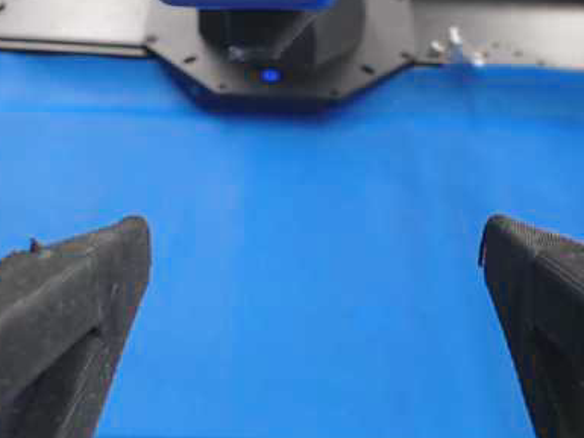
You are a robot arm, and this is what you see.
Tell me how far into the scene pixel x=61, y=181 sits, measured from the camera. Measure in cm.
58.8 centimeters

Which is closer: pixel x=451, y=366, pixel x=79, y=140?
Pixel x=451, y=366

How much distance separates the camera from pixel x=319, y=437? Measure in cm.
46.7 centimeters

